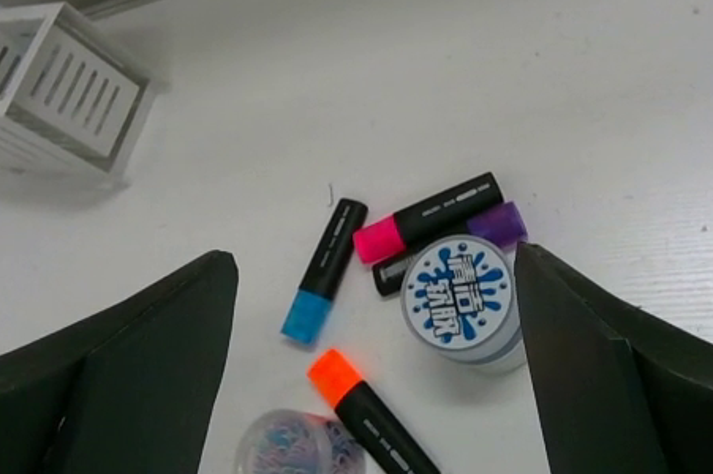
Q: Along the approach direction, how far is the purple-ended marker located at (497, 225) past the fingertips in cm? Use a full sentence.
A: The forward offset of the purple-ended marker located at (497, 225) from the gripper's fingertips along the approach axis is 14.7 centimetres.
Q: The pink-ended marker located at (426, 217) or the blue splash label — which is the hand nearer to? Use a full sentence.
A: Comparing the pink-ended marker located at (426, 217) with the blue splash label, the fingertips are nearer to the blue splash label.
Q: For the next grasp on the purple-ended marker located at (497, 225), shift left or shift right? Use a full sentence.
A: Relative to my fingers, the purple-ended marker located at (497, 225) is on my right.
